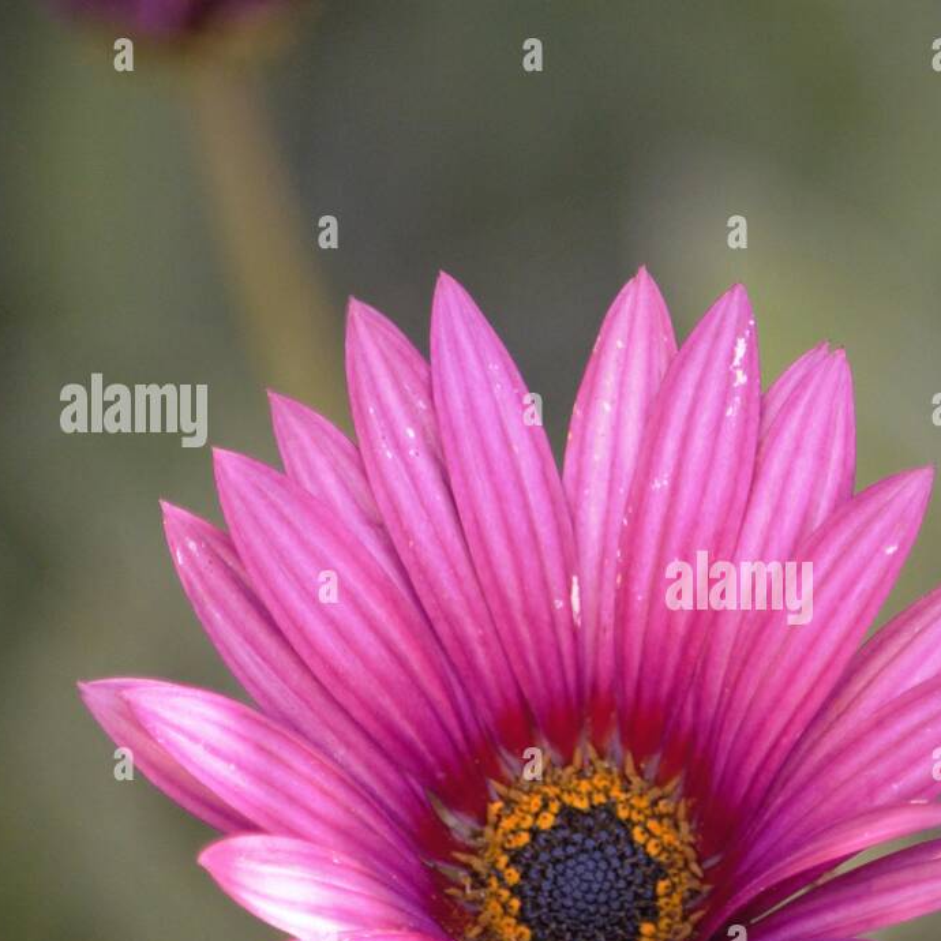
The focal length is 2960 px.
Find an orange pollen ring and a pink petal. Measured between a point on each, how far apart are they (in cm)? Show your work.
Orange pollen ring: at (584, 877), depth ~ 19.5 cm
Pink petal: at (509, 506), depth ~ 17.9 cm
Gap in the image plane ~ 2.4 cm
Depth gap = 19.5 - 17.9 = 1.6 cm
Straight-line distance = sqrt(gap in the image plane**2 + depth gap**2) = sqrt(2.4**2 + 1.6**2) = 2.9 cm
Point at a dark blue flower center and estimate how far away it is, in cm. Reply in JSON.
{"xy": [587, 885], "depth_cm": 19.4}
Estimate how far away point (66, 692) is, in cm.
24.2
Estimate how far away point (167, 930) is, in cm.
24.0
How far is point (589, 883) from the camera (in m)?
0.194
